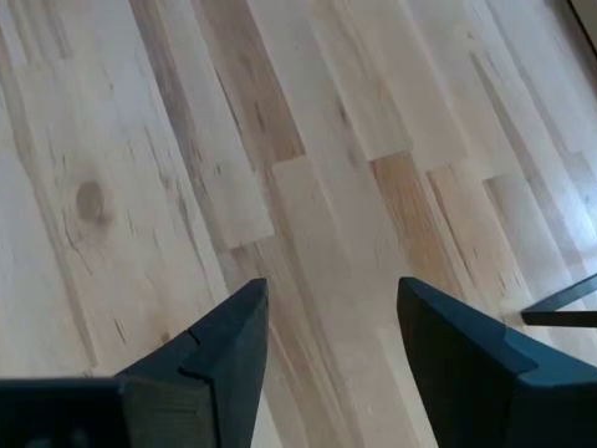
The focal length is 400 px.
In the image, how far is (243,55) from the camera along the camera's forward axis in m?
0.31

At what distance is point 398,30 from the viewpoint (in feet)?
1.14

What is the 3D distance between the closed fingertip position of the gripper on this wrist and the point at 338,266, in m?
0.18

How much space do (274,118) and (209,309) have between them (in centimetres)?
14.7

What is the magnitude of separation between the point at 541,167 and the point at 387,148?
0.15m

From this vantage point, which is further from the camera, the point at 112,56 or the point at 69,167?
the point at 112,56

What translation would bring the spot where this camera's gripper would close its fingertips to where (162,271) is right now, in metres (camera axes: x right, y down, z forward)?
(-0.101, 0.013, 0.155)

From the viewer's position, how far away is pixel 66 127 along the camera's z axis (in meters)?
0.27

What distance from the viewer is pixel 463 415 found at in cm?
7.3

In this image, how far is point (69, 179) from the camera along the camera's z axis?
0.26 metres

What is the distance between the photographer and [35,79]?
27.4cm

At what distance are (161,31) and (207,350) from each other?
0.30 m

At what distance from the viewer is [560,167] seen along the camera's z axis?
35.4 cm

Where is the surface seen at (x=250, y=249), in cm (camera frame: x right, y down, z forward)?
(-3.3, 1.8, 28.0)

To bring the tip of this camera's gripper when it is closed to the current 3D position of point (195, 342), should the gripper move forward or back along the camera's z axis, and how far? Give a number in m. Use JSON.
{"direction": "back", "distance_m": 0.040}

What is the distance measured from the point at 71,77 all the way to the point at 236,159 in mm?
127

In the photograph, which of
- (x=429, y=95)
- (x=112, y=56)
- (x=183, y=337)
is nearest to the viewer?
(x=183, y=337)

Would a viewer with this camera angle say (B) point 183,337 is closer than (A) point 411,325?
Yes

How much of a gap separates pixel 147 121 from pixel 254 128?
7.6 cm

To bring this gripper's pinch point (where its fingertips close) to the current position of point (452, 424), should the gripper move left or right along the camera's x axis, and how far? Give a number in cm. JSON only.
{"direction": "right", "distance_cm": 1.8}

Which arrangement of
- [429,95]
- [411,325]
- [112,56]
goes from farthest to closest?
[429,95], [112,56], [411,325]

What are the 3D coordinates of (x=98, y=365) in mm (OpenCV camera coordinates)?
(-122, 86, 245)

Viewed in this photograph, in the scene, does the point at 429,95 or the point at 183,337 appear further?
the point at 429,95

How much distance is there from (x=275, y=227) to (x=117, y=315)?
4.63 inches

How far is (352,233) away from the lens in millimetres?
299

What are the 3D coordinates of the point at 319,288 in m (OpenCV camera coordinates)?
(0.015, 0.045, 0.285)

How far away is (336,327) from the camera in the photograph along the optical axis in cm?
28.1
